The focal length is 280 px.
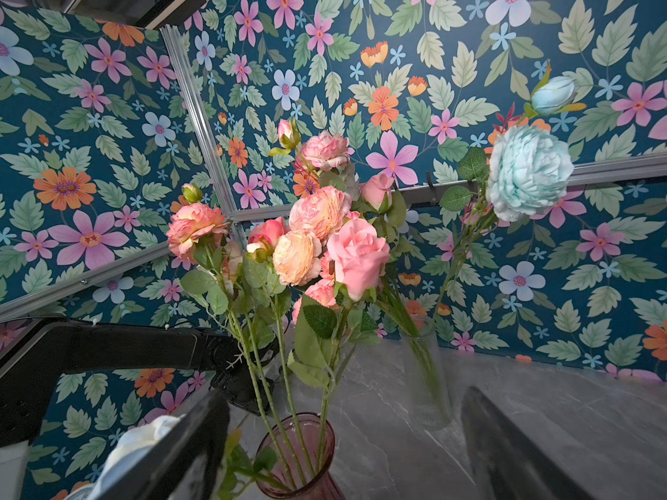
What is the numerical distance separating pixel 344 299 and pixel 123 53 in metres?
0.901

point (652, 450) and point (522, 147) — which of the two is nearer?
point (522, 147)

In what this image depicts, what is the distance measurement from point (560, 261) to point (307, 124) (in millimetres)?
634

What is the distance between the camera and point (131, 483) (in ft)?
0.217

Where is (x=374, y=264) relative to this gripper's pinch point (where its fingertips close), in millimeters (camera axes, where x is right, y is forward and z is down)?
(32, 130, -38)

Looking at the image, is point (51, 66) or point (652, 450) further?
point (51, 66)

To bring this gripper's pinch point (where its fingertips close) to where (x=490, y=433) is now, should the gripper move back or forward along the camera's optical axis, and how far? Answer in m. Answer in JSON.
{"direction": "back", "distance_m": 0.021}

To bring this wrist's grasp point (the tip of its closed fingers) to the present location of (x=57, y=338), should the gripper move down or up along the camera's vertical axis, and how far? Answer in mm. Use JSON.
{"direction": "down", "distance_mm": 48}

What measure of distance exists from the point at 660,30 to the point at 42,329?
898 mm

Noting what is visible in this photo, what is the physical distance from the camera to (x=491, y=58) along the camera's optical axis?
0.486 meters

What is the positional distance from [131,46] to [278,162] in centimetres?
47.7

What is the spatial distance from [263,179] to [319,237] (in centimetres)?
57.2

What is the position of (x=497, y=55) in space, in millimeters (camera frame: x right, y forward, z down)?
(287, 480, -317)

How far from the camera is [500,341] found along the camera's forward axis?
685 mm

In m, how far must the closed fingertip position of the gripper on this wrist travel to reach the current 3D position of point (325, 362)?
0.186

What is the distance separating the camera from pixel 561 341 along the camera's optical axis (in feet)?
2.013

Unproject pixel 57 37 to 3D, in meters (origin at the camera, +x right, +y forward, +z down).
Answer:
(-0.621, 0.624, -0.446)

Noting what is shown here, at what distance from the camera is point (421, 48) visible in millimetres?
523

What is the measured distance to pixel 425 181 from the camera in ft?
2.031

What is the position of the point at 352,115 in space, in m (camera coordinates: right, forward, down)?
(0.045, 0.639, -0.290)

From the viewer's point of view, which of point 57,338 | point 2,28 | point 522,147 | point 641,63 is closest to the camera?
point 522,147

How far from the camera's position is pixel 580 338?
594 millimetres

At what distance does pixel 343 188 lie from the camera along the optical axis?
0.382m

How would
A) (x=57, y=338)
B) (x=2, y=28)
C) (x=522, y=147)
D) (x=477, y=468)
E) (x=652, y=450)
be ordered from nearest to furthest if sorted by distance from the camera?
(x=477, y=468)
(x=522, y=147)
(x=57, y=338)
(x=652, y=450)
(x=2, y=28)

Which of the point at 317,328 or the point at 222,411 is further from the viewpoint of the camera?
the point at 317,328

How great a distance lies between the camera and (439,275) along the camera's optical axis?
70.6cm

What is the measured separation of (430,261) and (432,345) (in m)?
0.240
